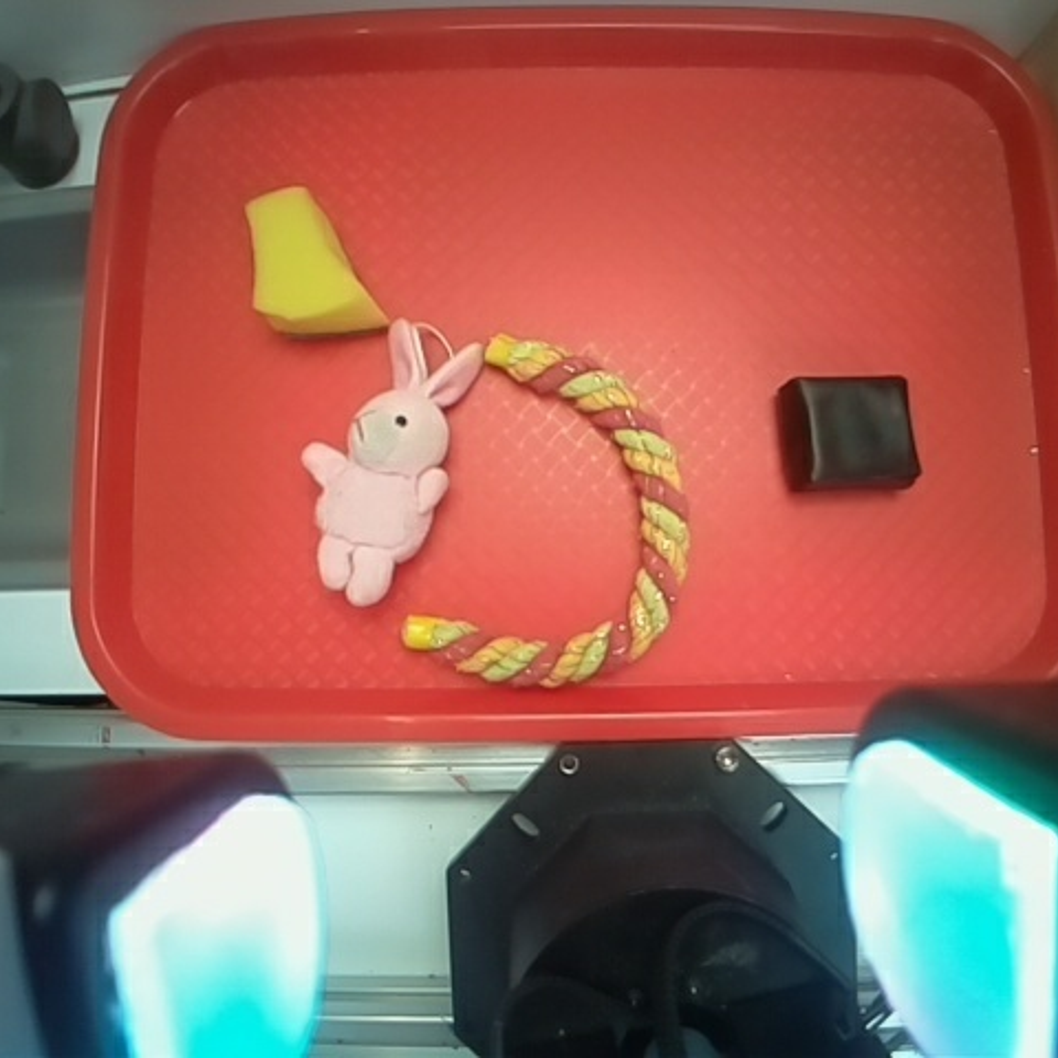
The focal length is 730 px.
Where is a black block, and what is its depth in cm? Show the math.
Location: (847, 433)
Edges: (782, 435), (914, 432)
Apparent size = √((914 - 782)² + (435 - 432)²) = 132 px
Actual size ≈ 4.9 cm
Depth = focal length × actual size / apparent size = 730 × 4.9 / 132 = 27.1 cm
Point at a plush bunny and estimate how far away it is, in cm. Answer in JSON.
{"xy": [380, 468], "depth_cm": 25.9}
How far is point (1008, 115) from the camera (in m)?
0.30
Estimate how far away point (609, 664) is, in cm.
27.2
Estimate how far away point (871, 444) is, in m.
0.27
